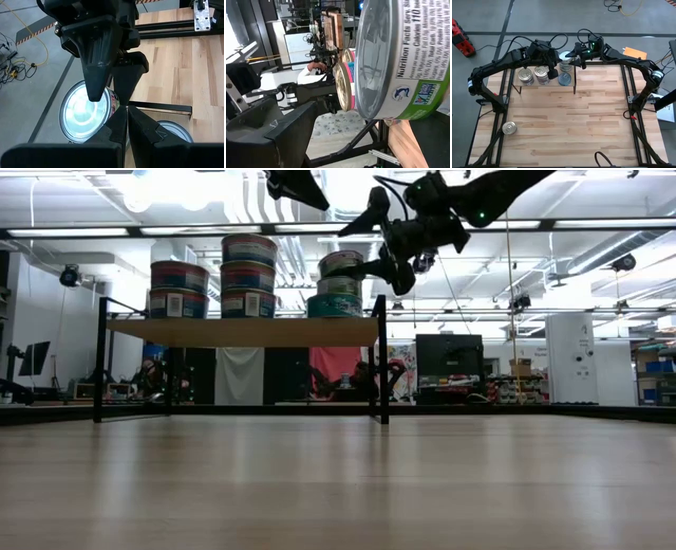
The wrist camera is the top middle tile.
Q: Hey, is the green-labelled tin at pixel [421, 60] within 10 centimeters of your fingertips right now?
A: Yes
